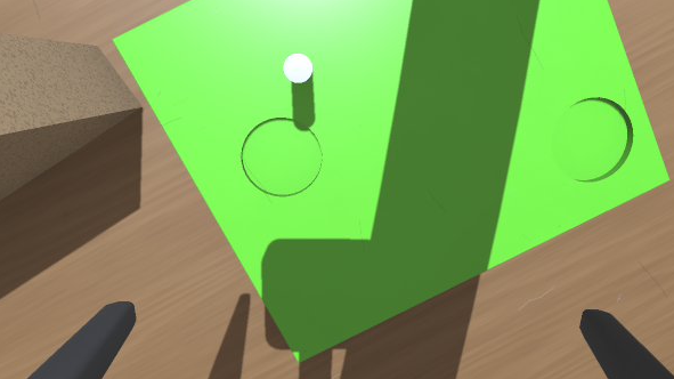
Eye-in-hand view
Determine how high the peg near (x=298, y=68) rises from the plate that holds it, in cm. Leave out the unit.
6
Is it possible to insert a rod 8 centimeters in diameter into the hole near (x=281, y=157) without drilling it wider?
No.
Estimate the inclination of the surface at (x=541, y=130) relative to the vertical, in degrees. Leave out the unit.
90
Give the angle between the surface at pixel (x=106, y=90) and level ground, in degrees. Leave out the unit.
90
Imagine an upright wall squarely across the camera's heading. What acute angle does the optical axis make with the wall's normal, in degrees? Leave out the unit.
77
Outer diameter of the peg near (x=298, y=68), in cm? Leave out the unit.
1
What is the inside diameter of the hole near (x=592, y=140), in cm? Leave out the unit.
4
